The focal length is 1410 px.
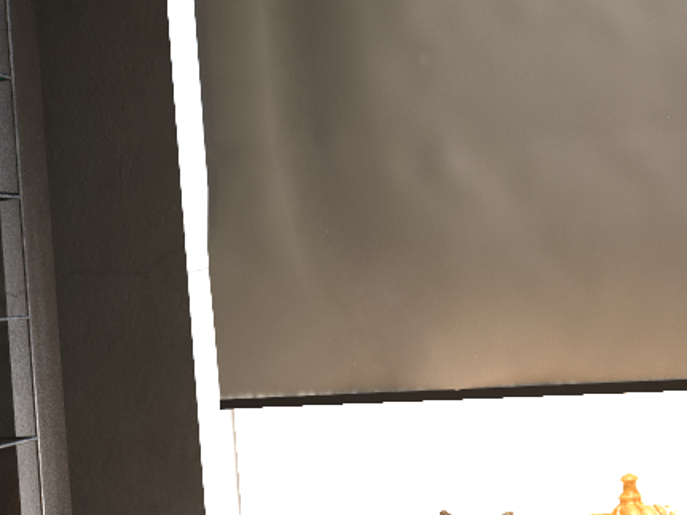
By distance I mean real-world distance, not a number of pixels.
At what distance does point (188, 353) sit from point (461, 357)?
2.60 feet

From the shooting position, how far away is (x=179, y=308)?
407cm

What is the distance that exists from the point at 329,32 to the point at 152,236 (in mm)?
782

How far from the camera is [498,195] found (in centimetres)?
380

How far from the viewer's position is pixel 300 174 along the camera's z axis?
399 centimetres

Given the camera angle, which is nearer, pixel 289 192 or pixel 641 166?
pixel 641 166

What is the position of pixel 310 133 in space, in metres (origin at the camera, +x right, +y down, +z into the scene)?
(-0.10, -0.35, 3.96)

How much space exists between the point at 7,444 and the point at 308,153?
3.80ft

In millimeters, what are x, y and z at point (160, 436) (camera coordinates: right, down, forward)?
(-535, 522, 4092)

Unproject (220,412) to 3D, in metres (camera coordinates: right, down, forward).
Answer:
(-0.37, 0.46, 4.22)

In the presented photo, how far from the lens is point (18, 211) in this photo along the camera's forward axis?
4.01 m

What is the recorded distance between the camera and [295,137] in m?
4.00

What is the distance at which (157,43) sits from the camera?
4097mm

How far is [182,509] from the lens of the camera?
4073 millimetres

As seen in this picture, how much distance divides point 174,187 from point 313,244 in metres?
0.45

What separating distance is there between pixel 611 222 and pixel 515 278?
279 millimetres

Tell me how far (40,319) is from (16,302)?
0.14m

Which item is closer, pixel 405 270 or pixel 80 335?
pixel 405 270

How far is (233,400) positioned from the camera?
4029mm

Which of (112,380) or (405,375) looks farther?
(112,380)

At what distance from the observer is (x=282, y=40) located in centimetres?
400
